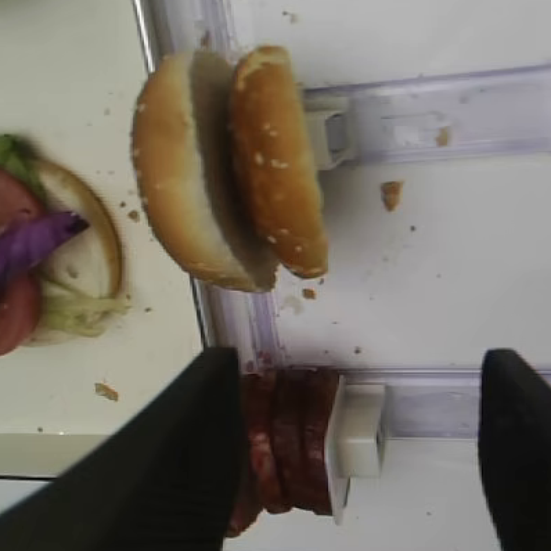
### Rotate the picture 90 degrees clockwise. Does the pale bottom bun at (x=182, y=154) end up above or below the pale green crinkly lettuce leaf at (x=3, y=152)?
below

### Which side edge of the image is the pale green crinkly lettuce leaf close to, right or left?
left

### Does the pale bottom bun lie within pixel columns 0 to width / 2?
yes

### A robot ignoring depth compares the image sizes of the pale green crinkly lettuce leaf and the pale bottom bun. Would it overestimate or underestimate the true size of the pale green crinkly lettuce leaf relative to the pale bottom bun?
underestimate

### If the pale bottom bun and the pale green crinkly lettuce leaf were slid sideways until both sat on one line of sight from the camera, which would be hidden behind the other, the pale green crinkly lettuce leaf or the pale bottom bun?
the pale green crinkly lettuce leaf

